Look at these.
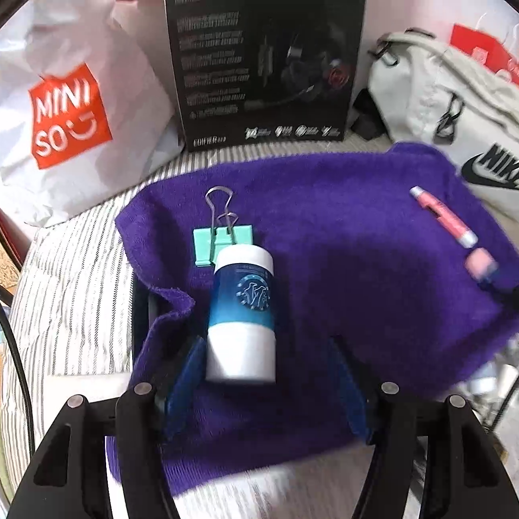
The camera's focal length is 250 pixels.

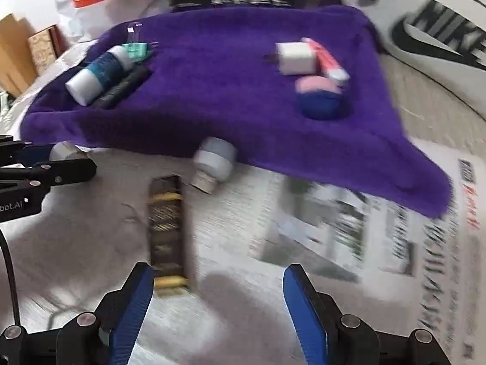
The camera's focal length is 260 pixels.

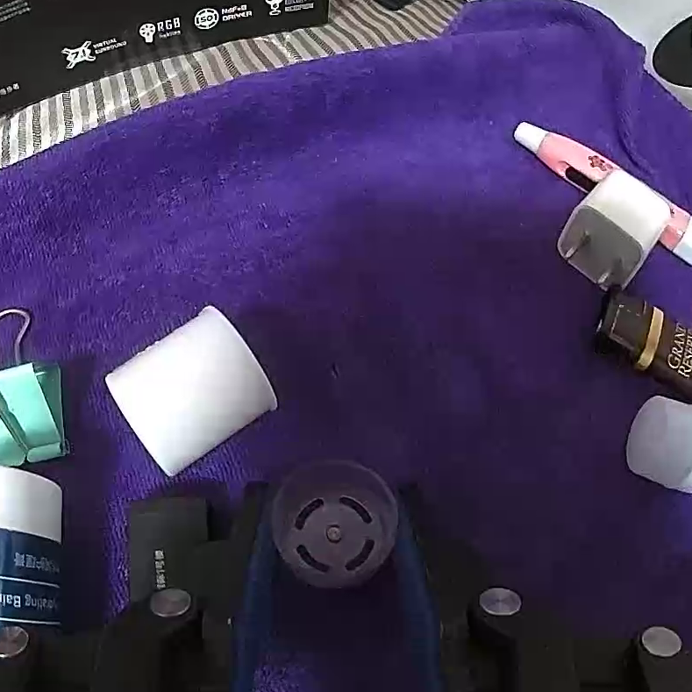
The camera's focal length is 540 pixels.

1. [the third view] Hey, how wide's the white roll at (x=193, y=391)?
It measures about 3.1 centimetres.
